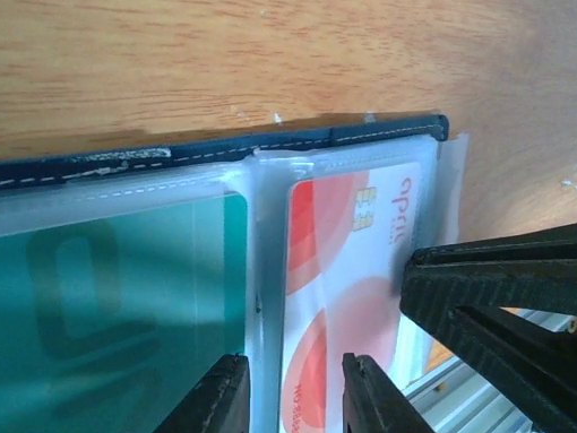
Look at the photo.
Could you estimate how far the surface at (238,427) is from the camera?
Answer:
Somewhere near 3 inches.
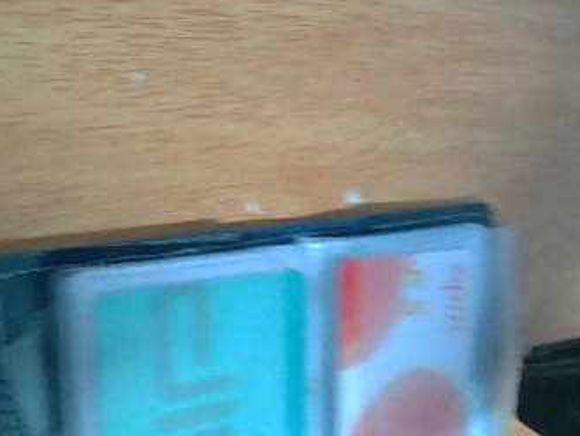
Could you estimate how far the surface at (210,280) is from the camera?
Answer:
Somewhere near 6 inches.
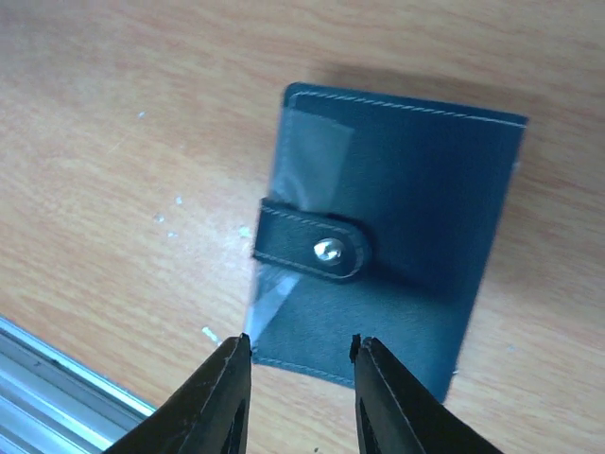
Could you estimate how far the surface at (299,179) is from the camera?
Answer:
Somewhere near 5 inches.
